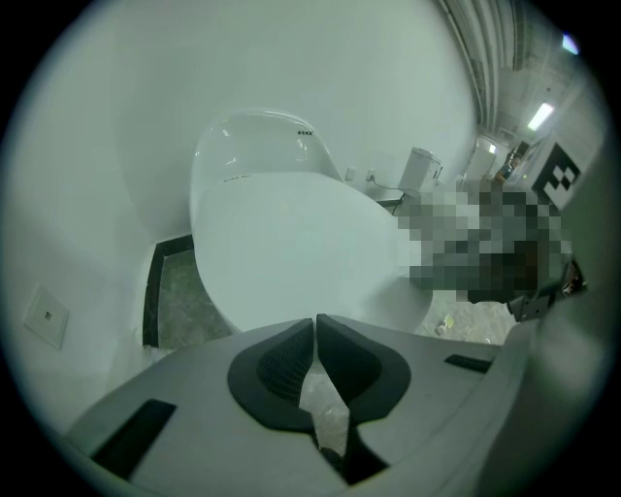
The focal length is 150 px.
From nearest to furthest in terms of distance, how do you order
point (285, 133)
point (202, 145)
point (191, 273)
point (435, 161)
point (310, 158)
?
point (202, 145), point (285, 133), point (310, 158), point (191, 273), point (435, 161)

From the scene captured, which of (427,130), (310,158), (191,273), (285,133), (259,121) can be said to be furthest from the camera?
(427,130)

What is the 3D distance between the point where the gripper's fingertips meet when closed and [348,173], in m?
1.022

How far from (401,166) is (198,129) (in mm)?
1552

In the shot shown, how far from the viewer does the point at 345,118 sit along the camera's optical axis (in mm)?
661

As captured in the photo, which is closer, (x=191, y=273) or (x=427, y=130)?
(x=191, y=273)

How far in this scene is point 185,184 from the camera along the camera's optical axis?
492 millimetres

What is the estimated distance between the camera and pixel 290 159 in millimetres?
385

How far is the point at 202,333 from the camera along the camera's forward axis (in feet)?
1.332

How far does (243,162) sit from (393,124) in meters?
1.172

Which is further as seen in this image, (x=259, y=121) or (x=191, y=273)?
(x=191, y=273)

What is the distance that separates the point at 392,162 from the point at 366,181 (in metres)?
0.349

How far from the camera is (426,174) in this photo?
731 mm

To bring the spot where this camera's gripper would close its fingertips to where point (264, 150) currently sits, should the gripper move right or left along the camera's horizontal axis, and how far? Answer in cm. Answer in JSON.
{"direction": "left", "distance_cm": 13.3}

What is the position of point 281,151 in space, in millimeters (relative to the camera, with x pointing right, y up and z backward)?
(-83, 265, -364)

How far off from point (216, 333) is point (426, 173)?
1349 millimetres

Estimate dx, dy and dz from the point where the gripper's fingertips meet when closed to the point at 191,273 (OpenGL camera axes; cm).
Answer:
(-56.9, -7.2, -45.8)

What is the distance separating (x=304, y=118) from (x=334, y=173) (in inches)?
16.99

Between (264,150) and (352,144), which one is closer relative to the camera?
(264,150)

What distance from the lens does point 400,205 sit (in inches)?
41.47

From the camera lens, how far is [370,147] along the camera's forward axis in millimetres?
871

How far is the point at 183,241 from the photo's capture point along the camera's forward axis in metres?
0.618

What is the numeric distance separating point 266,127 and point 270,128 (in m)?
0.011

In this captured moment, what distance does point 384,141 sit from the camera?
2.926 ft

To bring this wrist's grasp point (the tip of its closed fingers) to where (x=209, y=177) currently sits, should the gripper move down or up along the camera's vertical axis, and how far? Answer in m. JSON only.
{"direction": "up", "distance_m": 0.206}

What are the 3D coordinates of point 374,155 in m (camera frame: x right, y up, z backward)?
(0.464, 0.675, -0.936)

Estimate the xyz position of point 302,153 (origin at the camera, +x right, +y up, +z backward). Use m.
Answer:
(-0.027, 0.277, -0.393)
